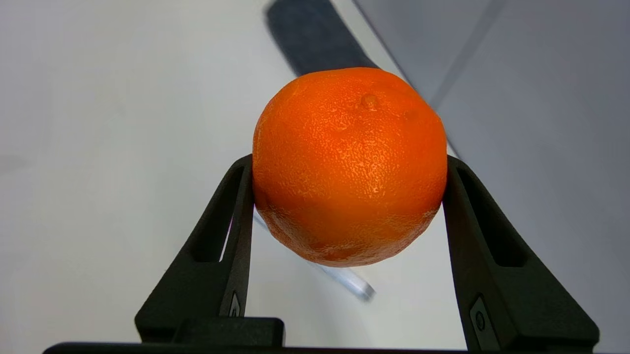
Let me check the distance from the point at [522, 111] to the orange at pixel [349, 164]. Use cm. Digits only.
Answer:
27.2
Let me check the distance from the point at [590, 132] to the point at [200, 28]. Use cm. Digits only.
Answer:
46.5
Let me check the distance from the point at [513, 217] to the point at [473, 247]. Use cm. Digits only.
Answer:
29.2
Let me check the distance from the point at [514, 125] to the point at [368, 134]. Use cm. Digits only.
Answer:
27.1
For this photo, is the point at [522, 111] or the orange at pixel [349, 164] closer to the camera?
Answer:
orange at pixel [349, 164]
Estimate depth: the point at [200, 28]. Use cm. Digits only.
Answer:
45.0
